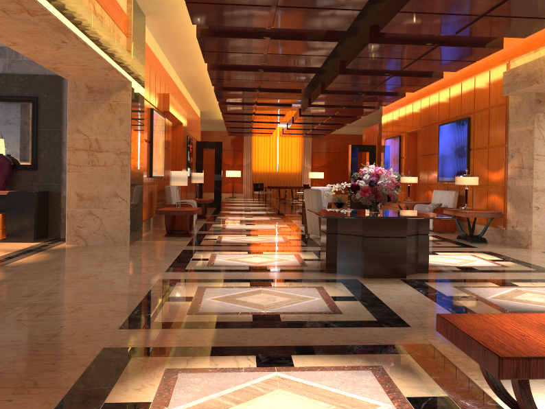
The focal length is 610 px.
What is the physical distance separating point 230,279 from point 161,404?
384 cm

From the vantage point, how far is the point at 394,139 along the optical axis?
19.7 m

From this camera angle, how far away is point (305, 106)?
1885cm

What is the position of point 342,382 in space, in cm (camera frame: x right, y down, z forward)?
(40, 103, 354)

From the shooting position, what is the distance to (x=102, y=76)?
9729mm

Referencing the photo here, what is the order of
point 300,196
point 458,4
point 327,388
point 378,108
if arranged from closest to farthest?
1. point 327,388
2. point 458,4
3. point 378,108
4. point 300,196

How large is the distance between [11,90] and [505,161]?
365 inches

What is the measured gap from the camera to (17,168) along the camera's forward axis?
11.2m

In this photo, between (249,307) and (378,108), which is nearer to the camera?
(249,307)

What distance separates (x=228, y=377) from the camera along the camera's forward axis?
3.62 metres

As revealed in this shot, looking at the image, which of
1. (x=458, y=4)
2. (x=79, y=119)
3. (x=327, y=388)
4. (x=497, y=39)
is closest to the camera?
(x=327, y=388)

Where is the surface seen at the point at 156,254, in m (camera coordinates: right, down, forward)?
(-1.72, 0.75, 9.16)

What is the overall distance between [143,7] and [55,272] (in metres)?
5.54

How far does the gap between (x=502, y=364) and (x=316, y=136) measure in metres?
28.9

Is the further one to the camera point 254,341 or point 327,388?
point 254,341

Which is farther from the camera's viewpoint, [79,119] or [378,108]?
[378,108]

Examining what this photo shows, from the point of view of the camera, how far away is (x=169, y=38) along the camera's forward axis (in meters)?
13.3

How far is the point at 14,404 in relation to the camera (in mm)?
3207

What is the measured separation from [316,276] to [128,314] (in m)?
2.73

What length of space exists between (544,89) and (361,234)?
4.94 meters

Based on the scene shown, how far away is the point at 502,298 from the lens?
608cm

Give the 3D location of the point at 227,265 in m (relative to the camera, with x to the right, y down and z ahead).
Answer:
(-0.60, 0.81, 8.18)

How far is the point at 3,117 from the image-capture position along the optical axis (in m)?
11.2
